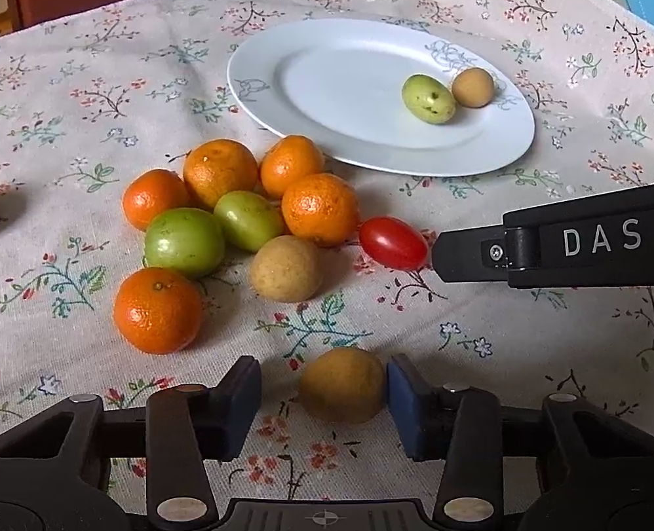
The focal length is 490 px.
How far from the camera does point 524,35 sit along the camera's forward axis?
405mm

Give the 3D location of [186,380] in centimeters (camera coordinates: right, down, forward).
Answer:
(-5.1, 4.2, 16.8)

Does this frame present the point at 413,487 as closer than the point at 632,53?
Yes

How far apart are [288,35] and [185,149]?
14.9 cm

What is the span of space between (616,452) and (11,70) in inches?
16.87

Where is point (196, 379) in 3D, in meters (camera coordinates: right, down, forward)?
(-0.047, 0.041, 0.169)

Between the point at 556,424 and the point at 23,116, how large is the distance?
13.10 inches

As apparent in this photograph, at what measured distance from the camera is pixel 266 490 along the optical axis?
146 mm

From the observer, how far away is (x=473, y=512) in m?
0.061

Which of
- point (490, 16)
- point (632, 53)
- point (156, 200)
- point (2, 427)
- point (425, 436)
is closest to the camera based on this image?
point (425, 436)

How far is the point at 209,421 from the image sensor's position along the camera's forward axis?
0.333 feet

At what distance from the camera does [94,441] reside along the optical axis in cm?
8.2

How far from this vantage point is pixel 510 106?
31.0 centimetres

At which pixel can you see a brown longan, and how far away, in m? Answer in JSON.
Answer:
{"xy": [343, 384], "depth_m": 0.151}

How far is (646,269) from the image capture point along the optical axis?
3.08 inches

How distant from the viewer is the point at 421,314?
199 millimetres

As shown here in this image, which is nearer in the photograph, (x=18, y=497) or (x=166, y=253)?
(x=18, y=497)

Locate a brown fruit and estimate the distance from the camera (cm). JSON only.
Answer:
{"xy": [286, 269], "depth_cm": 18.2}

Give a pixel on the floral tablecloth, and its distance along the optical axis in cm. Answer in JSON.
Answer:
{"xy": [620, 124], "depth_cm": 34.1}

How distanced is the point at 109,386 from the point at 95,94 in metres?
0.219
